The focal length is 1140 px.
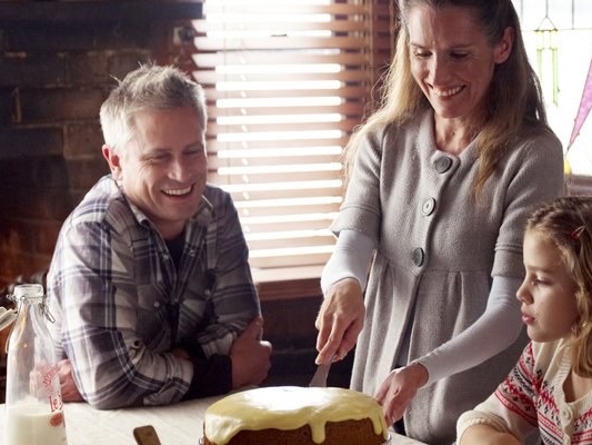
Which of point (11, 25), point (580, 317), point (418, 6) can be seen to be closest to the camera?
point (580, 317)

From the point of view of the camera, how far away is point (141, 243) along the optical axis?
1.92m

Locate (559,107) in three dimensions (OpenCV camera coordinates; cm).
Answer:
(75, -33, 323)

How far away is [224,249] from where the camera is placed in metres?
2.06

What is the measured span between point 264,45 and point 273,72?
9 centimetres

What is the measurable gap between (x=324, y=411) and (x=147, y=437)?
0.79ft

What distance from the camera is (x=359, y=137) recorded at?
2.06 metres

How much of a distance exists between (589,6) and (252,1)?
3.22ft

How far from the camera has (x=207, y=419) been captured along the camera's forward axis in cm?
139

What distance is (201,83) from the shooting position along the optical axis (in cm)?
339

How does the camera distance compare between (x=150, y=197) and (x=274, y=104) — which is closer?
(x=150, y=197)

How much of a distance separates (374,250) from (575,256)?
0.64 m

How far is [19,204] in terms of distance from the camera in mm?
3525

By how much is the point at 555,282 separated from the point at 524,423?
22 cm

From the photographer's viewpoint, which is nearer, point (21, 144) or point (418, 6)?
point (418, 6)

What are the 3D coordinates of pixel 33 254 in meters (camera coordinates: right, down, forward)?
(-0.81, 0.10, 3.53)

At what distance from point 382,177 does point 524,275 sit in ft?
1.20

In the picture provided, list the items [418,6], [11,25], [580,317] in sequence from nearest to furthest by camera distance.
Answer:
[580,317]
[418,6]
[11,25]

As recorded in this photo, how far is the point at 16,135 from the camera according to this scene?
10.7ft

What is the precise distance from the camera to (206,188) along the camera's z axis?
211 centimetres

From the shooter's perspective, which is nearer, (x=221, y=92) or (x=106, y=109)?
(x=106, y=109)

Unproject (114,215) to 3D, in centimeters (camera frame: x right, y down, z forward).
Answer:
(-30, -1, 190)

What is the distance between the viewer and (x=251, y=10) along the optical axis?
3421 mm
